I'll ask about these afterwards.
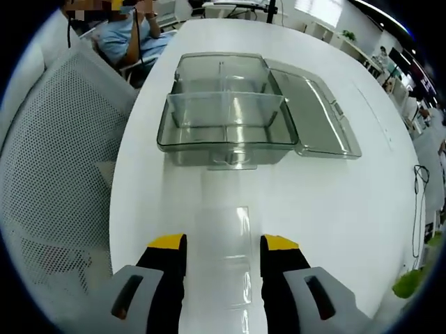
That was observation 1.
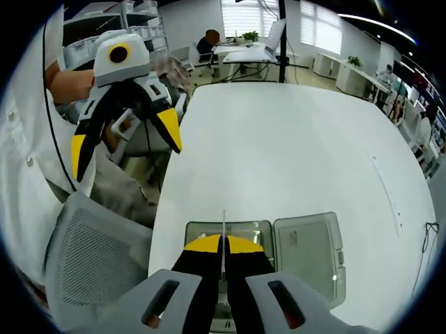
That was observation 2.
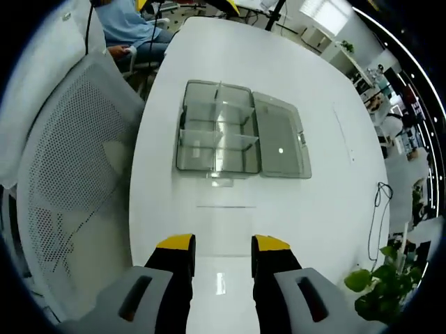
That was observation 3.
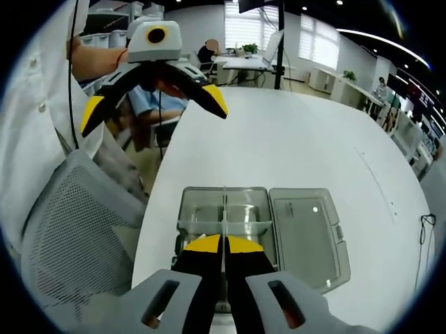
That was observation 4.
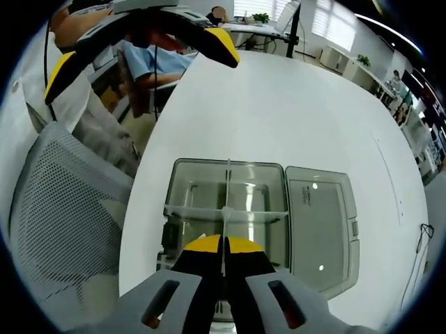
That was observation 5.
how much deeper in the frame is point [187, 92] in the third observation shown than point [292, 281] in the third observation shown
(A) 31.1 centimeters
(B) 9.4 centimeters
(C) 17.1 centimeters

C

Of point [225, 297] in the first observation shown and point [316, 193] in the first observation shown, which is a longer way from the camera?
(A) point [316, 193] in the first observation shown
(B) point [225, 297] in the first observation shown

A

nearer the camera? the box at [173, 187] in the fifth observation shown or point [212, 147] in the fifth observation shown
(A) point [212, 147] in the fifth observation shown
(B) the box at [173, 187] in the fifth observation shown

B

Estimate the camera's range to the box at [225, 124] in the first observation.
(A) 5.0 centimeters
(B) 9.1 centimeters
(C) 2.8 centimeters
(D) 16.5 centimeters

D

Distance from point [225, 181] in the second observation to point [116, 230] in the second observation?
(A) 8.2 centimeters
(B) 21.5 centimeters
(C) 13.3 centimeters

B

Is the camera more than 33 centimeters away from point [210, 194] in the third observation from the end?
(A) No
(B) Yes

A

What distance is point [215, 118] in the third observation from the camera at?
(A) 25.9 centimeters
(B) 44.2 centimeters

A

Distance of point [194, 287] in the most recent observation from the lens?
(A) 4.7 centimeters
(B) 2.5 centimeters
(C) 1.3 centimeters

A

